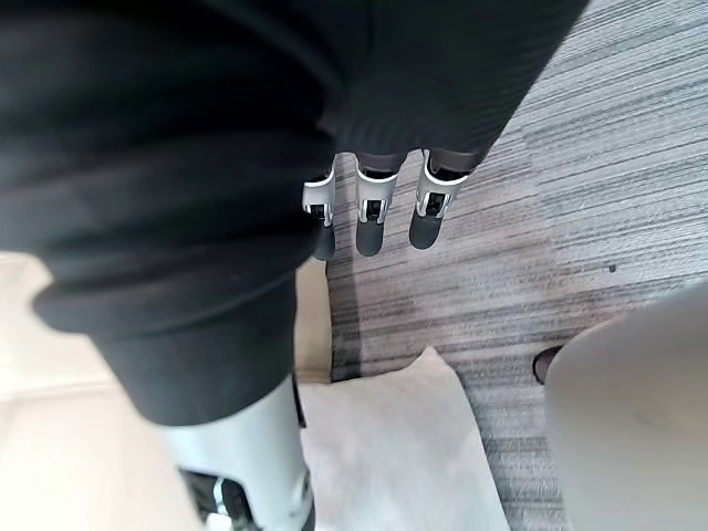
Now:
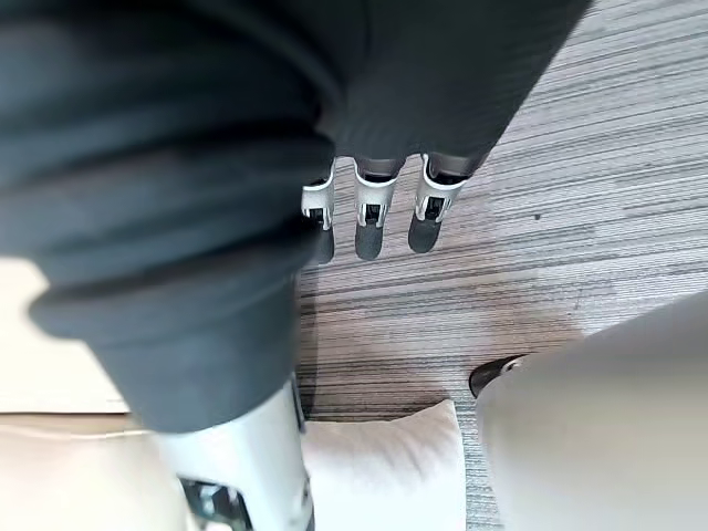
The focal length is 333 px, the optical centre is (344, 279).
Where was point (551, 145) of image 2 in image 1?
[625, 183]
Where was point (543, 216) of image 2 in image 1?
[622, 271]
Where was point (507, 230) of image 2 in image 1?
[579, 289]
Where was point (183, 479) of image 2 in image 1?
on the gripper
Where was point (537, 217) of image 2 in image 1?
[614, 273]
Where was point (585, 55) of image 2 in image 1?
[658, 68]
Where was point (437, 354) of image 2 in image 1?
[507, 433]
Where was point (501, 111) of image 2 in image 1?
on the gripper
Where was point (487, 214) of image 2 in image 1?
[552, 269]
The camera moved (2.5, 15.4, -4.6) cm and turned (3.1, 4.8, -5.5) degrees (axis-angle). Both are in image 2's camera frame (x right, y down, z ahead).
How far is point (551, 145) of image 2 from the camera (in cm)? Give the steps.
Same point in image 1: (625, 183)
Lens distortion: small
With the camera's turn undone = (625, 183) rotated by (-3.1, -4.8, 5.5) degrees = (584, 232)
Shift in y = 232 - 145 = 87 px
Pixels from centre = 232 - 279 = -47 px
Depth = (focal length × move down - pixels from centre × move ahead) / shift = (333 × 15.4 - (-47) × (-4.6)) / 87 = (5128.2 - 216.2) / 87 = 4912 / 87 = 56.5 cm
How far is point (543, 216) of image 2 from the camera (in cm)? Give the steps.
Same point in image 1: (622, 271)
Lens distortion: small
With the camera's turn undone = (622, 271) rotated by (-3.1, -4.8, 5.5) degrees = (577, 313)
Shift in y = 313 - 216 = 97 px
Pixels from centre = 313 - 279 = 34 px
Depth = (focal length × move down - pixels from centre × move ahead) / shift = (333 × 15.4 - 34 × (-4.6)) / 97 = (5128.2 - (-156.4)) / 97 = 5284.6 / 97 = 54.5 cm
